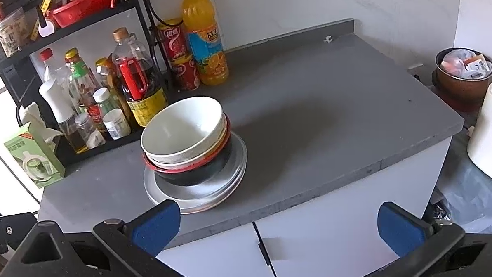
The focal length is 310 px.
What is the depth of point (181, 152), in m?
0.442
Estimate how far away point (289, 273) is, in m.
0.747
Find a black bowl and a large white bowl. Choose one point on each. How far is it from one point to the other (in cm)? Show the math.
Black bowl: at (190, 178), depth: about 48.1 cm
Large white bowl: at (187, 127), depth: about 56.1 cm
Offset in the image plane: about 8.7 cm
Depth offset = 56.1 - 48.1 = 8.0 cm
Total distance = sqrt(offset in the image plane^2 + depth offset^2) = sqrt(8.7^2 + 8.0^2) = 11.8 cm
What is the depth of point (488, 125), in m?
0.691
